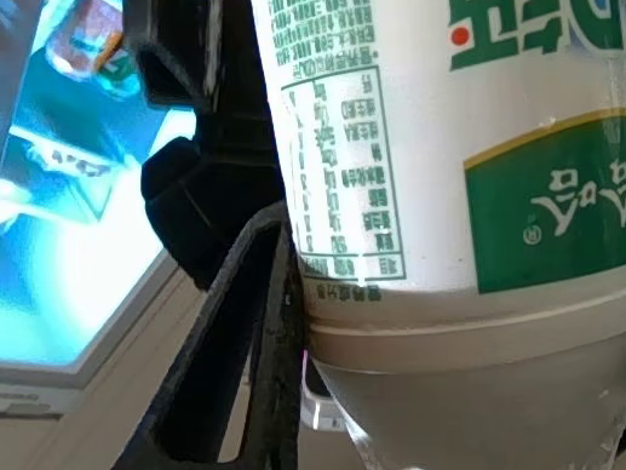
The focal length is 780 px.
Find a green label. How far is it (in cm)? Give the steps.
Location: (555, 195)
Endpoints: (545, 130), (569, 277)
Span in the image = √((569 − 545)² + (277 − 130)²) = 149 px
Real span ≈ 1.7 cm
Depth = focal length × real span ÷ span in the image = 780 × 1.7 ÷ 149 = 8.9 cm
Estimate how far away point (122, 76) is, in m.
0.971
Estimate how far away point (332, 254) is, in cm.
9.4
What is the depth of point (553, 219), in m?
0.087
